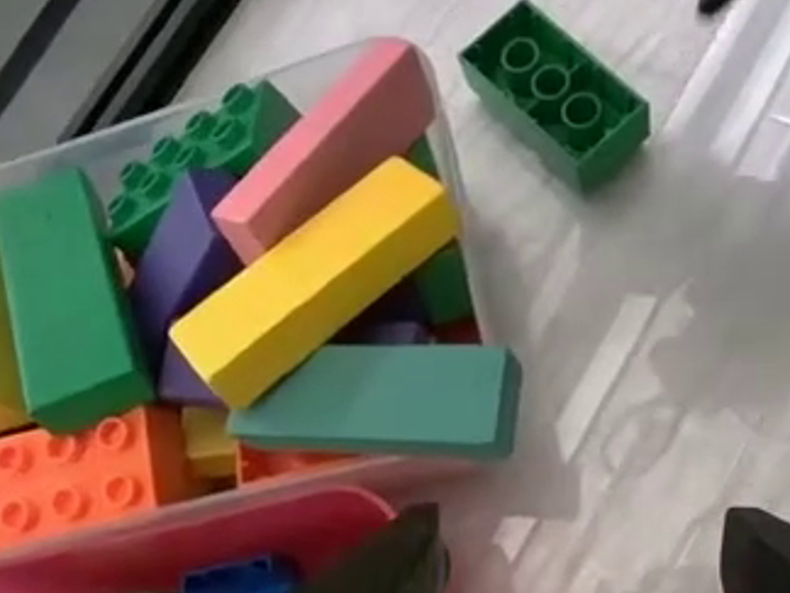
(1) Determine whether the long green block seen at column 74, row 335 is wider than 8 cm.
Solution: Nope
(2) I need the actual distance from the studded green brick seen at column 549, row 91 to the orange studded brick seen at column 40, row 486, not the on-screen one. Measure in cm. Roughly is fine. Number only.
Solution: 21
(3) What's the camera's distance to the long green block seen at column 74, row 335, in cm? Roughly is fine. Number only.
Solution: 22
